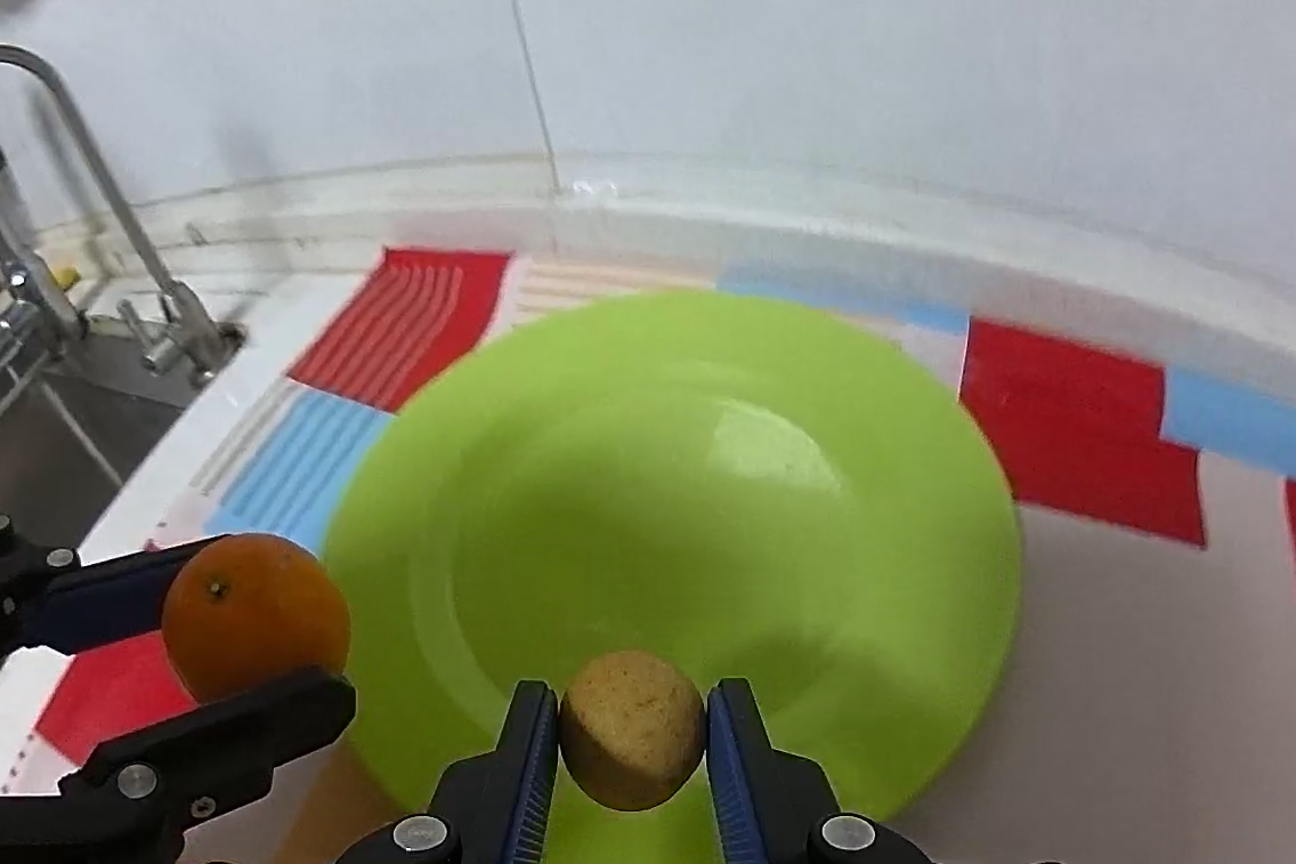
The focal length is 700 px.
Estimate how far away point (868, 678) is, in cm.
17.3
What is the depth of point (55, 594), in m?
0.120
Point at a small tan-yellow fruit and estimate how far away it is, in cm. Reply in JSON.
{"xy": [633, 728], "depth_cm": 10.4}
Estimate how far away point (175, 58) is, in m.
0.293
